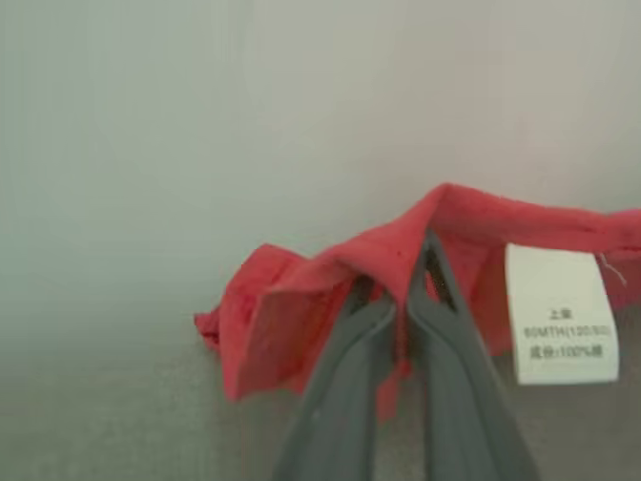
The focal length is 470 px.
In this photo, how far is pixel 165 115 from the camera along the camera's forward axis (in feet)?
0.901

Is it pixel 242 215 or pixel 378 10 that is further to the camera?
pixel 242 215

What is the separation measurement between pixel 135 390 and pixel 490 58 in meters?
0.291

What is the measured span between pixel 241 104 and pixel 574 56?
0.843ft

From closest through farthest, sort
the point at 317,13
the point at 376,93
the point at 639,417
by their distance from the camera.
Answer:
1. the point at 639,417
2. the point at 317,13
3. the point at 376,93

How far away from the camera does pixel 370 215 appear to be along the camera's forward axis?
1.169 ft

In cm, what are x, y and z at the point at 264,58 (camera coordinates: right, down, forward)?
(-3.3, -10.6, 27.0)

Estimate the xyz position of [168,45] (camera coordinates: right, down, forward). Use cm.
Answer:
(-8.2, -10.5, 25.3)

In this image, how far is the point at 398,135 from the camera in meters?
0.325

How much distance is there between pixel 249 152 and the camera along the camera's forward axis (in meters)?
0.301

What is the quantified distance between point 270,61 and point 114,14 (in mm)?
82

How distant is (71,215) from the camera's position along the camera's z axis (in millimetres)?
293

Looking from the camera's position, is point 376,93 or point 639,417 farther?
point 376,93

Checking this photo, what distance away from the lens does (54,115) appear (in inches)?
10.24

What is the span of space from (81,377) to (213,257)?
147 mm

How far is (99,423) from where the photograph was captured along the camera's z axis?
183mm

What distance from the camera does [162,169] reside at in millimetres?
293
